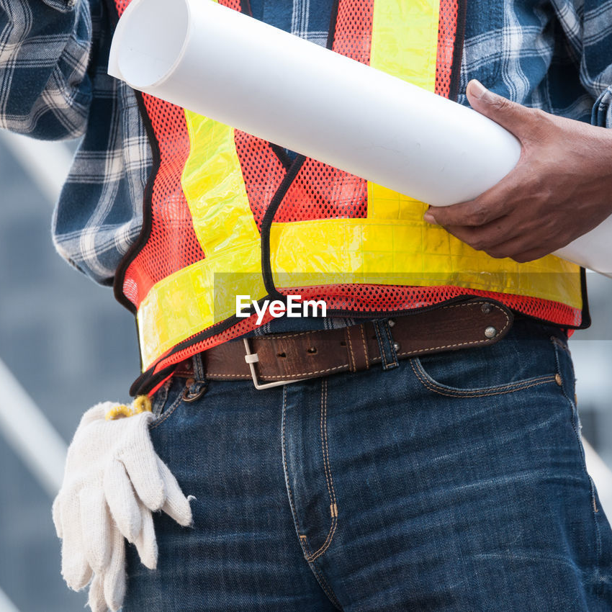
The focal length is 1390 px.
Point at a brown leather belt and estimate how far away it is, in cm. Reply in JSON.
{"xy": [355, 344], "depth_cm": 128.5}
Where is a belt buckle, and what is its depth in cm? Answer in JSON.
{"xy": [253, 369], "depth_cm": 130.4}
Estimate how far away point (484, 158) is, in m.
1.21
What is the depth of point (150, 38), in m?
1.17
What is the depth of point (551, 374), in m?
1.32
